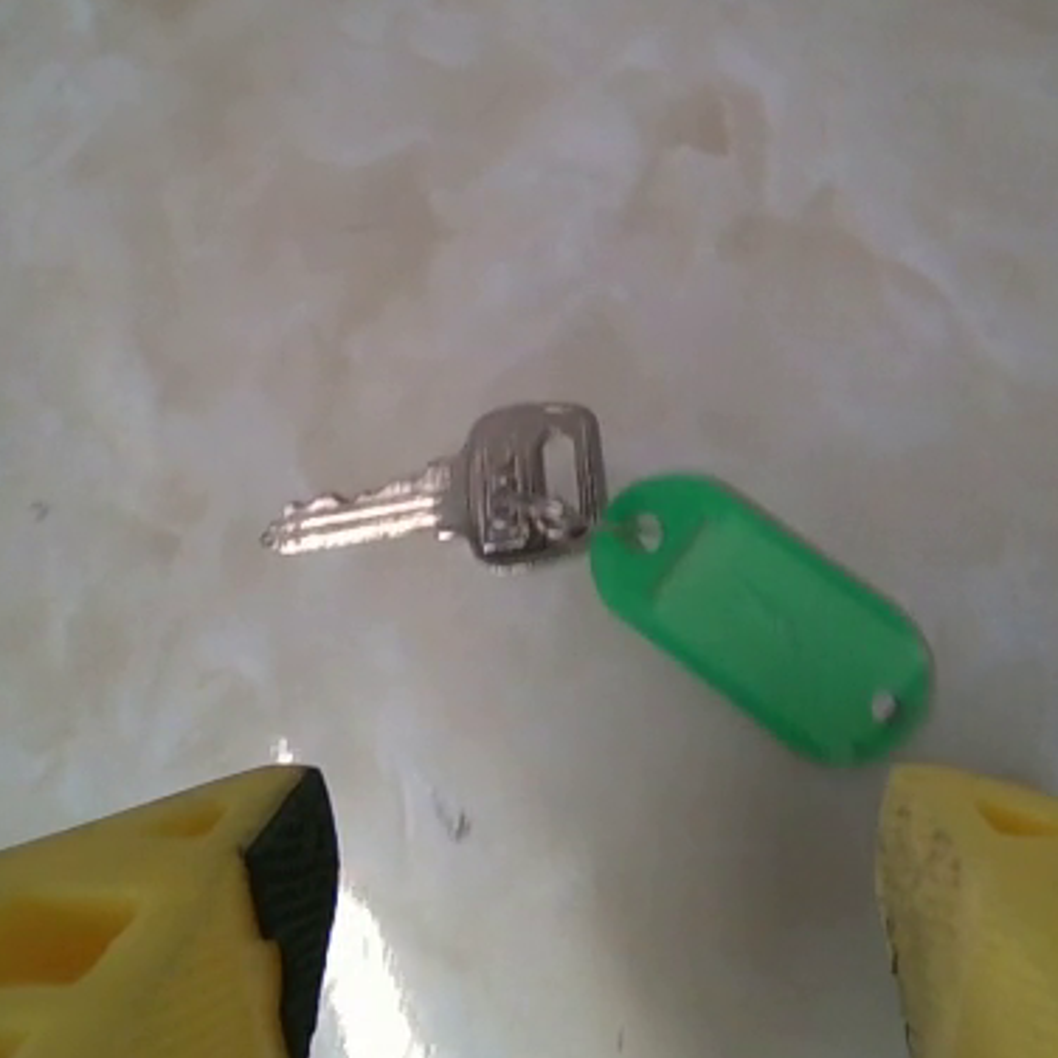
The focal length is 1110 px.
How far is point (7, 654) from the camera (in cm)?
17.5
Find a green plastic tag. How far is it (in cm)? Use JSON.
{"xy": [806, 645], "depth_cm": 14.4}
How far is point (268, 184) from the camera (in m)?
0.19
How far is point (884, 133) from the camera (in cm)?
16.7
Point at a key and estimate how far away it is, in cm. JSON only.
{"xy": [499, 491], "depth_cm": 16.3}
